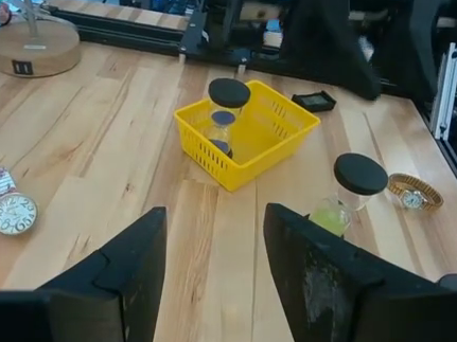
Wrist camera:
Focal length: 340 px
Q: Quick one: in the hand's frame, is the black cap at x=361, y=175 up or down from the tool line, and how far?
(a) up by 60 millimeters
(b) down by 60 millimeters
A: (b) down by 60 millimeters
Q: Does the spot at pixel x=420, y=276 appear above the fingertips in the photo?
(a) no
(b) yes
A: (a) no
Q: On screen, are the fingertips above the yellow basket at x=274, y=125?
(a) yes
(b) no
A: (b) no
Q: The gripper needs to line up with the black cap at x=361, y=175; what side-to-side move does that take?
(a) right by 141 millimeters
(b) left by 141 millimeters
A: (a) right by 141 millimeters
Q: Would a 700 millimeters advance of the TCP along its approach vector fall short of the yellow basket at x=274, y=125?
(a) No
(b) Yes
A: (a) No
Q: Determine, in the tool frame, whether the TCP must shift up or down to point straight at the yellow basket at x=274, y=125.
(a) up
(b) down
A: (b) down
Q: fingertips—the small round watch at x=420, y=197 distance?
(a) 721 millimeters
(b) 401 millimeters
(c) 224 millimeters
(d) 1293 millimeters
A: (b) 401 millimeters
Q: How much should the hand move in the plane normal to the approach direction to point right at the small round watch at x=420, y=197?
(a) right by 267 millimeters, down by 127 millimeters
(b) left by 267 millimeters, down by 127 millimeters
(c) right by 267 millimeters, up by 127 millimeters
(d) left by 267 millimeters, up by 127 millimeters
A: (a) right by 267 millimeters, down by 127 millimeters
